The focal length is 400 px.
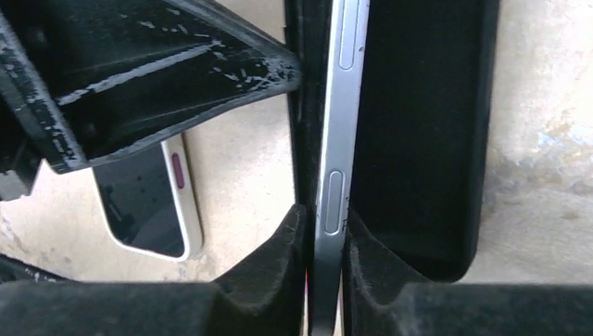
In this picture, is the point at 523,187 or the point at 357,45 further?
the point at 523,187

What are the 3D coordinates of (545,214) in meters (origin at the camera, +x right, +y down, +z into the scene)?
(0.086, 0.016, 0.132)

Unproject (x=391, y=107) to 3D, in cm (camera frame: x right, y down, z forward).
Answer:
(3.5, -2.2, 14.7)

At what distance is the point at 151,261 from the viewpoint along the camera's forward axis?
0.872ft

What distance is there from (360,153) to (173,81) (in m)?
0.074

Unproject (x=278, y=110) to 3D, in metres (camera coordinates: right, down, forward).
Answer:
(-0.008, -0.025, 0.179)

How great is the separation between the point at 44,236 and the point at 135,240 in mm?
140

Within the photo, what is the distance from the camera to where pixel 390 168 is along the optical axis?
15.5 centimetres

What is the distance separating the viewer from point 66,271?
0.334 meters

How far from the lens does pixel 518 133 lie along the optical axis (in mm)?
129

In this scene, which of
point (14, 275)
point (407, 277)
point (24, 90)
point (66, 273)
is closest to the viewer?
point (407, 277)

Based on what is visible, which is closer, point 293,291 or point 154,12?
point 293,291

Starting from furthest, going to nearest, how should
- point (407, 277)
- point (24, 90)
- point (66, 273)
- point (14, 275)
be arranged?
1. point (14, 275)
2. point (66, 273)
3. point (24, 90)
4. point (407, 277)

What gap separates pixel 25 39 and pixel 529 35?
0.143 meters

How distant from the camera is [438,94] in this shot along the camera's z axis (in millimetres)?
137

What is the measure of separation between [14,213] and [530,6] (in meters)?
0.397

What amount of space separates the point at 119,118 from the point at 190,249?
0.341 ft

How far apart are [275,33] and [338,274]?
0.105 m

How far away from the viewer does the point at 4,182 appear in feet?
0.365

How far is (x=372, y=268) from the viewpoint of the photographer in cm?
8.5

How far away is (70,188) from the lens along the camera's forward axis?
291 mm

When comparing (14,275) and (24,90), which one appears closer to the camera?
(24,90)

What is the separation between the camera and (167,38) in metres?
0.130
